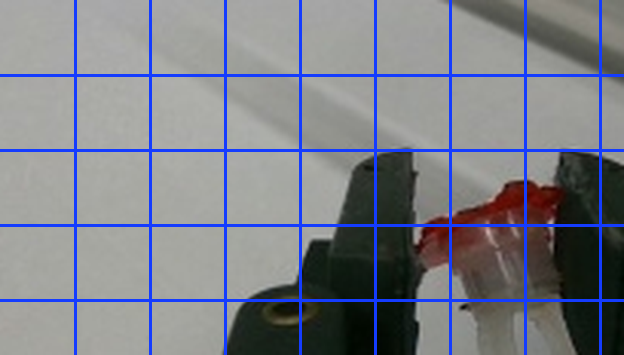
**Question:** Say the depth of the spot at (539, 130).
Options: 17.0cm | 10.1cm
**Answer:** 17.0cm

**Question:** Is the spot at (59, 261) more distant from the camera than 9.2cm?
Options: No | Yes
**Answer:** Yes

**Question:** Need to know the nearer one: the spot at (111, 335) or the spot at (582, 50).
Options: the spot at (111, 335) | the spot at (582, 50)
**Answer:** the spot at (111, 335)

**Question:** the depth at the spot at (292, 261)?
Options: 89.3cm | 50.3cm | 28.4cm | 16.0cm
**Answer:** 16.0cm

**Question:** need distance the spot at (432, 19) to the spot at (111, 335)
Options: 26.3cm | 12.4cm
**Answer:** 12.4cm

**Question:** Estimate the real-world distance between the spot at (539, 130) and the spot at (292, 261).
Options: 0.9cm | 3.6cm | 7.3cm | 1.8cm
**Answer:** 7.3cm

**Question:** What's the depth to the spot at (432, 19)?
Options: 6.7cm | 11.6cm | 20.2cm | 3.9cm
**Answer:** 20.2cm

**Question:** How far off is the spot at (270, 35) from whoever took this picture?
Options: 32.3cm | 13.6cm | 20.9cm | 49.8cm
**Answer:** 20.9cm

